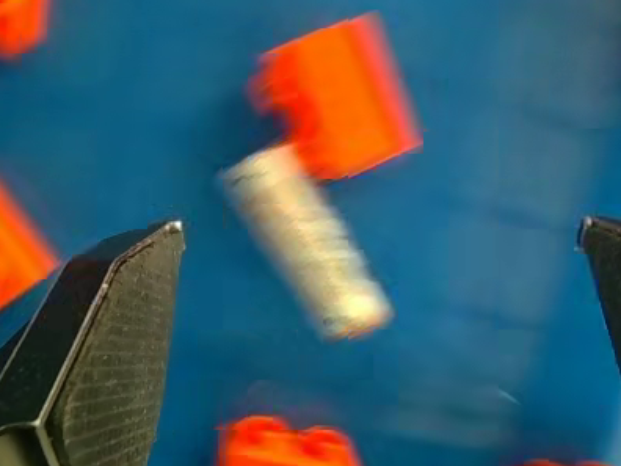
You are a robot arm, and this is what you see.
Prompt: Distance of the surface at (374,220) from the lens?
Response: 14.8 centimeters

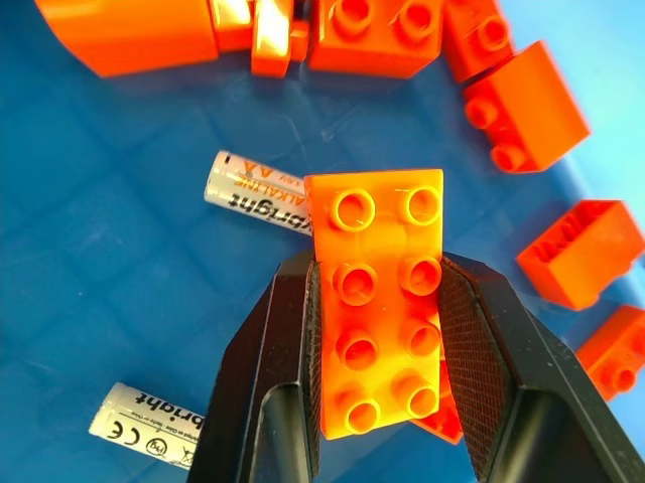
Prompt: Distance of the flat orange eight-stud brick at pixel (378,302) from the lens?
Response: 9.4 centimeters

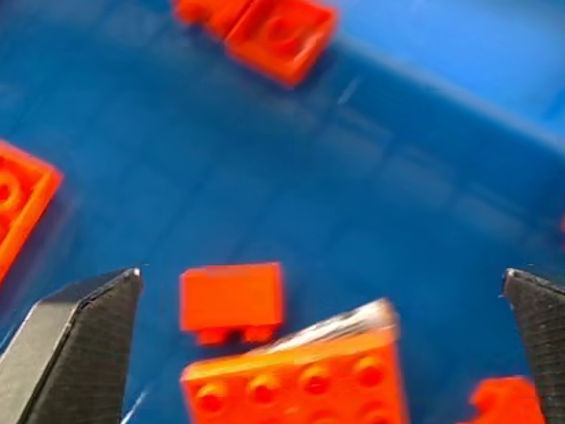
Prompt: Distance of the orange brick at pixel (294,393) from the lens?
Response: 14.4 centimeters

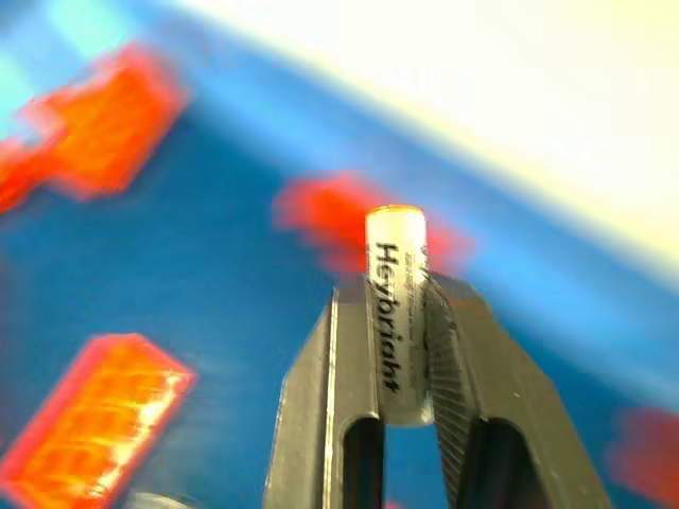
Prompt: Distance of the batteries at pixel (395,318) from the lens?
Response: 8.9 centimeters

